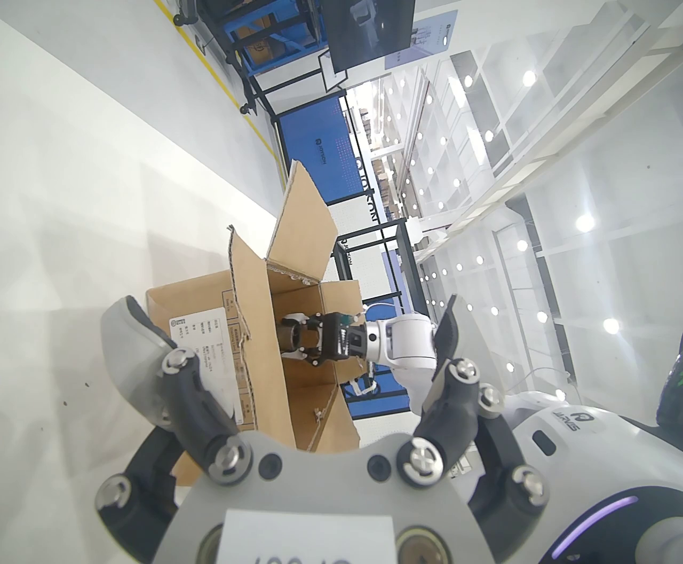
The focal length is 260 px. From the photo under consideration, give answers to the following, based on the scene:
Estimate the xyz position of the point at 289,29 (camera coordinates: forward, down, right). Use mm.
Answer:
(2418, -2584, -371)

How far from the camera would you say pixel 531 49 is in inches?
124.79

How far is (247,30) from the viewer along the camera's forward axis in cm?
232.8

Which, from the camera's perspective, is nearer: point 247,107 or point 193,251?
point 193,251

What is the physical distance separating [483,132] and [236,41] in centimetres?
426.6

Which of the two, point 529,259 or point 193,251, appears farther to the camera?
point 529,259

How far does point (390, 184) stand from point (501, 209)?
224.2cm

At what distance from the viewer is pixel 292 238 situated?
32.9 centimetres

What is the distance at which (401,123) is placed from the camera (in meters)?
5.233

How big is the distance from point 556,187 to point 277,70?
4.516 metres

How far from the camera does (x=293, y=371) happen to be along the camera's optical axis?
22.56 inches

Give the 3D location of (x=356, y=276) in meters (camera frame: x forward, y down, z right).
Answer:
(3.399, -0.128, 0.394)

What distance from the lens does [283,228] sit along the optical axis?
11.56 inches

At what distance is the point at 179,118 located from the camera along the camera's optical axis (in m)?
1.480

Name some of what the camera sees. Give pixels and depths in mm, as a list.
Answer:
- box (212, 331): 260 mm

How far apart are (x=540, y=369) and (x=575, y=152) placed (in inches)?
144.62

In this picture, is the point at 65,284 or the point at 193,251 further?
the point at 193,251

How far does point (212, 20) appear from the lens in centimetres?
195.8
